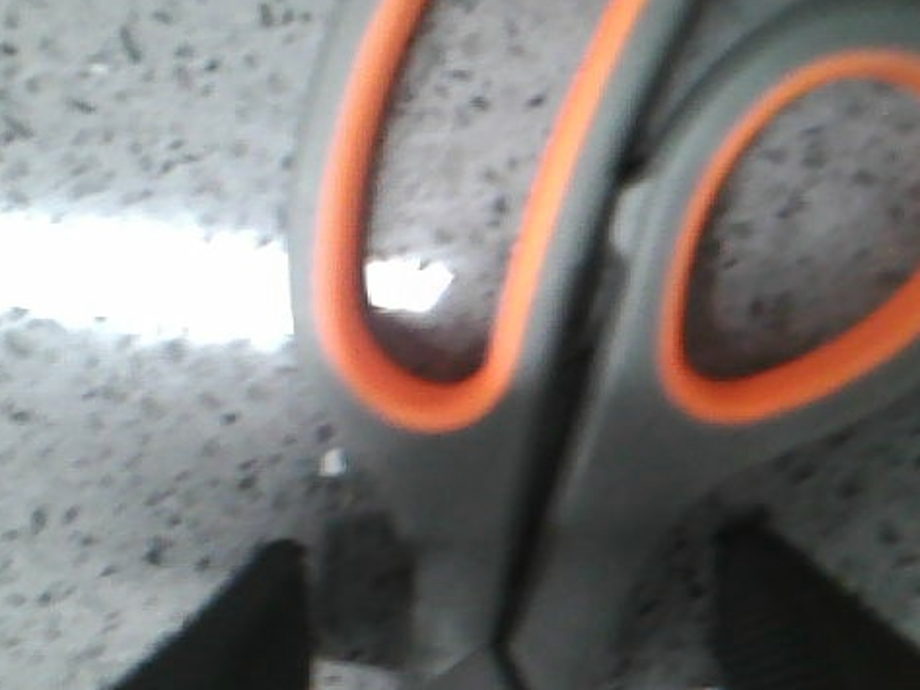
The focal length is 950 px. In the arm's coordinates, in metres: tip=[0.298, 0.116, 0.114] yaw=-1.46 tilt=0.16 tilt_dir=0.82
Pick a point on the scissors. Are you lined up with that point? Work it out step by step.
Scissors: at (535, 475)
Where the gripper would land: (528, 602)
Error right in the picture ~ 0.001 m
Error up in the picture ~ 0.017 m
Picture right, in the arm's axes = (cos(yaw), sin(yaw)) = (cos(-1.46), sin(-1.46)) = (0.111, -0.994)
Picture up, in the arm's axes = (-sin(yaw), cos(yaw)) = (0.994, 0.111)
Move = error right * picture right + error up * picture up = 0.001 * (0.111, -0.994) + 0.017 * (0.994, 0.111) = (0.017, 0.001) m
New position = tip + move = (0.298, 0.116) + (0.017, 0.001) = (0.315, 0.117) m
Distance to move = sqrt(0.017**2 + 0.001**2) = 0.017 m
Lined up (within 0.02 m)? 0.017 < 0.02, so yes
